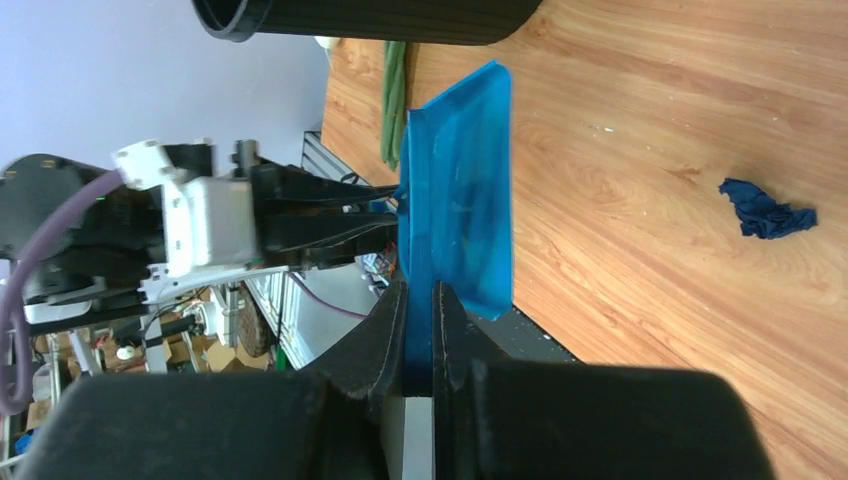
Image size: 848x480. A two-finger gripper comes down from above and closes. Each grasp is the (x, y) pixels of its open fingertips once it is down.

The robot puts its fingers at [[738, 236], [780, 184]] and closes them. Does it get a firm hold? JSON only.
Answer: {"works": true}

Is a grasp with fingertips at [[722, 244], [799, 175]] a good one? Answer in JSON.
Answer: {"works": true}

